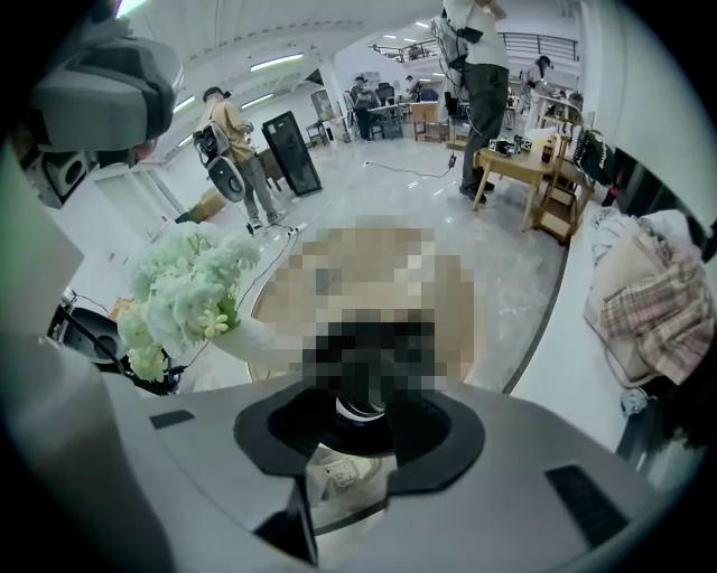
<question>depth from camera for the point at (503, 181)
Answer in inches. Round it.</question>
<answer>approx. 52 inches</answer>
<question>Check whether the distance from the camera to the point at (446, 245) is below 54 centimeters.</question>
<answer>no</answer>
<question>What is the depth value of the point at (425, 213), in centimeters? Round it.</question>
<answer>approx. 129 centimeters</answer>
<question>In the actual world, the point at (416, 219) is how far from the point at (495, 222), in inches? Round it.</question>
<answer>approx. 25 inches</answer>
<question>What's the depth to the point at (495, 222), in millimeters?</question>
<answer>approx. 1044 millimeters</answer>
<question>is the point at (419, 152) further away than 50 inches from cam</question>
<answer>yes</answer>
